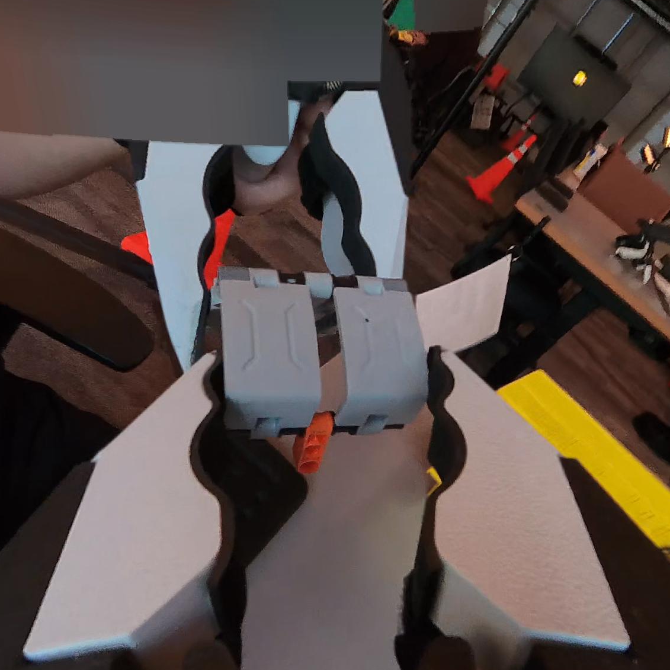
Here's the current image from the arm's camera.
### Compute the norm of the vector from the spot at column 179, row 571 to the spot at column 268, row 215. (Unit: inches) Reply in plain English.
From the spot at column 179, row 571 to the spot at column 268, row 215 it is 91.7 in.

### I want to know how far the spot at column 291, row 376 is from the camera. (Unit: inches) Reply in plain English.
From where the picture was taken, the spot at column 291, row 376 is about 4.7 in away.

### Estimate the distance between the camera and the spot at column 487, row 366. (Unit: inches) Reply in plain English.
The camera depth at the spot at column 487, row 366 is 95.3 in.

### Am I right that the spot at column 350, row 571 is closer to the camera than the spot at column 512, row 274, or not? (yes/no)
yes

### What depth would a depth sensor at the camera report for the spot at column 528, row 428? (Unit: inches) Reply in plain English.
The camera sees the spot at column 528, row 428 at a depth of 3.8 in.

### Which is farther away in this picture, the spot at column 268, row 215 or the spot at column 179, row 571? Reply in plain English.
Checking the spot at column 268, row 215 against the spot at column 179, row 571, the farther from the camera turns out to be the spot at column 268, row 215.

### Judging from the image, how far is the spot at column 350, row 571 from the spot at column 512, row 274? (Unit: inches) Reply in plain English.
Taking depth into account, the spot at column 350, row 571 and the spot at column 512, row 274 are 66.2 in apart.

